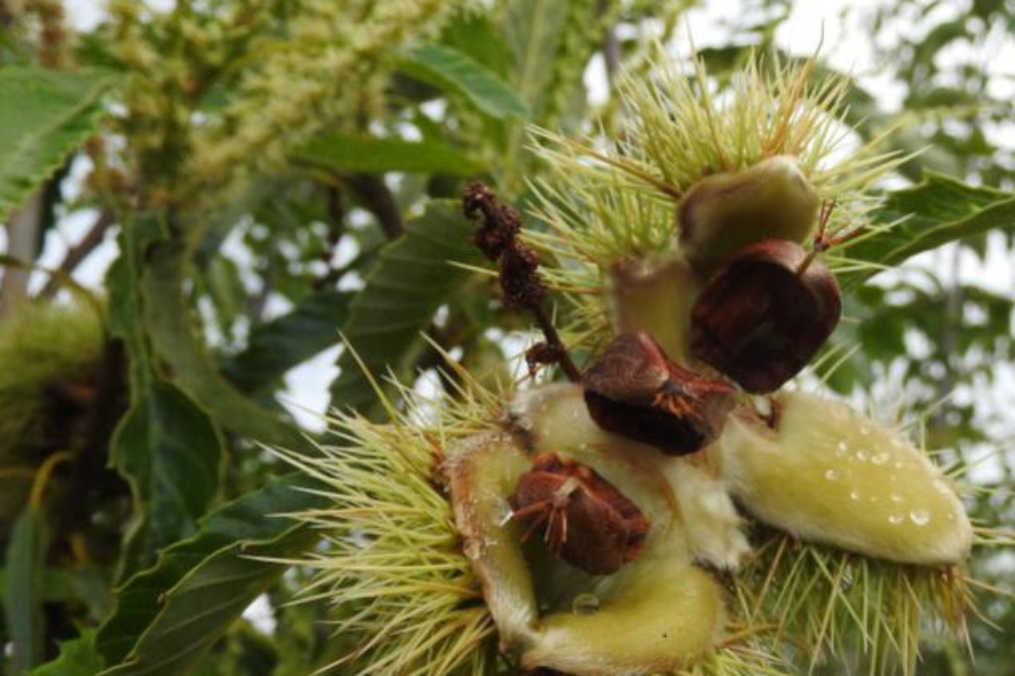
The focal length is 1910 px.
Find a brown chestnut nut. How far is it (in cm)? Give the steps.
Position in the image: (765, 315)
Opposite edges: (713, 366), (818, 264)
Apparent size = √((818 − 713)² + (366 − 264)²) = 146 px
Real size ≈ 2.1 cm
Depth = focal length × real size ÷ apparent size = 1910 × 2.1 ÷ 146 = 27.5 cm
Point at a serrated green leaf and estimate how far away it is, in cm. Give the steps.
Position in the image: (158, 432)
Opposite edges: (126, 243), (174, 541)
Apparent size = √((174 − 126)² + (541 − 243)²) = 302 px
Real size ≈ 5.4 cm
Depth = focal length × real size ÷ apparent size = 1910 × 5.4 ÷ 302 = 34.2 cm
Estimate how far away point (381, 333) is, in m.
0.34
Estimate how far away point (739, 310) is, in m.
0.27
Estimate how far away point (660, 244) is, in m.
0.28
